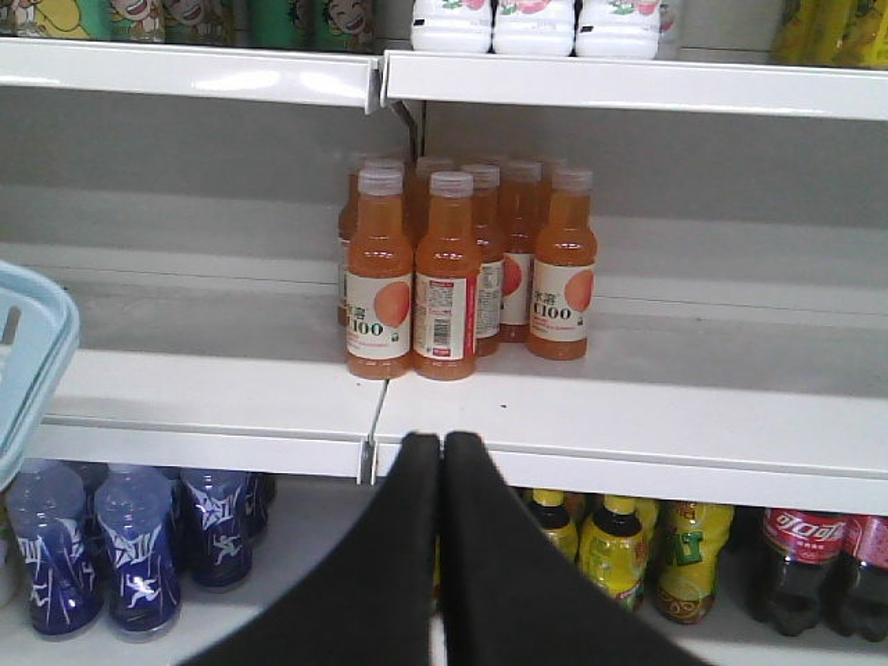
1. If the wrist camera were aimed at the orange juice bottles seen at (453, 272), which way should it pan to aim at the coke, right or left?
Right.
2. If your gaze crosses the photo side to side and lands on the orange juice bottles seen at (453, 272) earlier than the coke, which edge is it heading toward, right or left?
Right.
